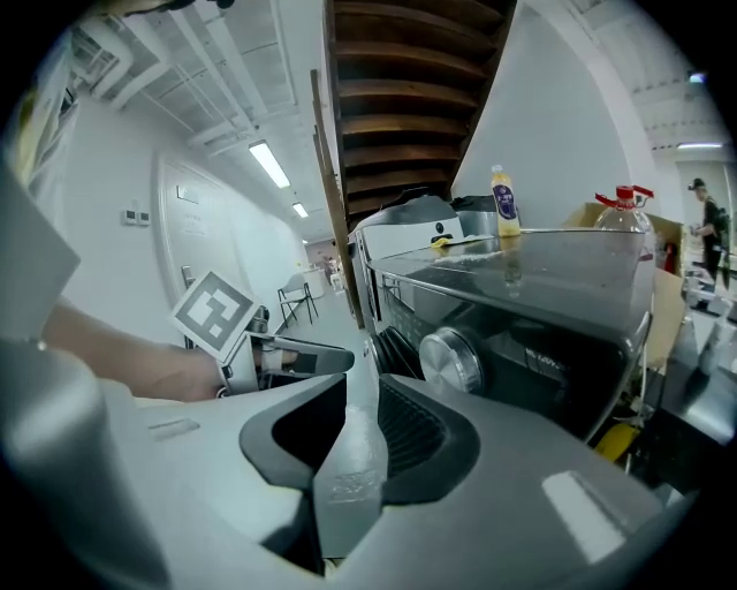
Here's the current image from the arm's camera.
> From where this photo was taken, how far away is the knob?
Approx. 0.11 m.
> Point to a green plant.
I'd need a view that shows the green plant, and this one doesn't.
